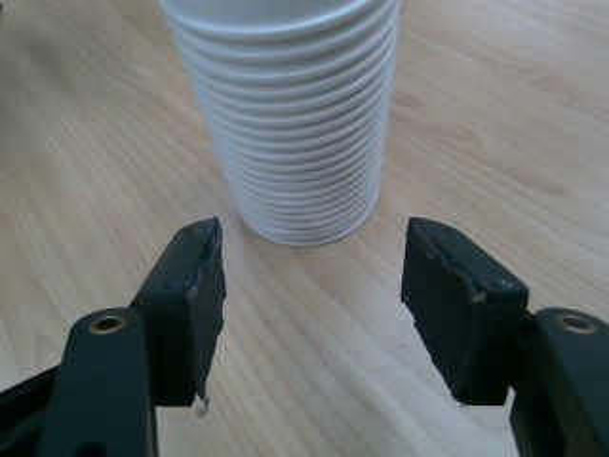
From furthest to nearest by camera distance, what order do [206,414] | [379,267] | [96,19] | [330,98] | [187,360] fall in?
[96,19]
[379,267]
[206,414]
[330,98]
[187,360]

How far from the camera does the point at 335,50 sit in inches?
4.44

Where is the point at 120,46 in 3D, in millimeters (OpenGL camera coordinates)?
(-134, 133, -293)

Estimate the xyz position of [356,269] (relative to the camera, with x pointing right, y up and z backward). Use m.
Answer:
(0.023, -0.018, -0.183)

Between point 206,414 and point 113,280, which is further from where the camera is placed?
point 113,280

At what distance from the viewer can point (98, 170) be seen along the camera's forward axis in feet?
0.749

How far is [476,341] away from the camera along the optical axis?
0.077m

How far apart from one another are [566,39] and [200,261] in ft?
0.891

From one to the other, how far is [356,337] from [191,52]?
0.119 m

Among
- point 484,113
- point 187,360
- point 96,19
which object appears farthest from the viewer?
point 96,19

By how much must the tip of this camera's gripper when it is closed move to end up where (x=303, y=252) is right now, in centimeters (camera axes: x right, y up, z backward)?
(-0.3, -0.2, -7.7)

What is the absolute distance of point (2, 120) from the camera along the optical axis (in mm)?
260

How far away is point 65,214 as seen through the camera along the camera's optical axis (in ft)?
0.699

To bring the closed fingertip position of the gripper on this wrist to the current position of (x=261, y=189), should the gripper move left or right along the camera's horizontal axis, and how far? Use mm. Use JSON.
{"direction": "left", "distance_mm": 19}

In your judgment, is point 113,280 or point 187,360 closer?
point 187,360

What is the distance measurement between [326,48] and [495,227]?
0.396 feet

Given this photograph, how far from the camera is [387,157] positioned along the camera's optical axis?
0.215 m

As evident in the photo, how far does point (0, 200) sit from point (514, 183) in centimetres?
27.2

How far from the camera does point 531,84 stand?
0.770 ft

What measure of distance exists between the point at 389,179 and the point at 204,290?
0.145 meters

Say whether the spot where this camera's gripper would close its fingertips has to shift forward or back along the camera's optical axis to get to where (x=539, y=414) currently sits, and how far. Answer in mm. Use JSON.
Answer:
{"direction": "back", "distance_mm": 44}

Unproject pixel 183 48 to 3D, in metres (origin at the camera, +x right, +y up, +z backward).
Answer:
(-0.036, 0.053, -0.120)

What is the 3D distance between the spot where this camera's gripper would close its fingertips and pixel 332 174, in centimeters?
5.1

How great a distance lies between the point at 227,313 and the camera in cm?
17.6

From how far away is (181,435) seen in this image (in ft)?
0.496

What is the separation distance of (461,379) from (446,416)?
0.080 metres

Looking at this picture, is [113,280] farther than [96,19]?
No
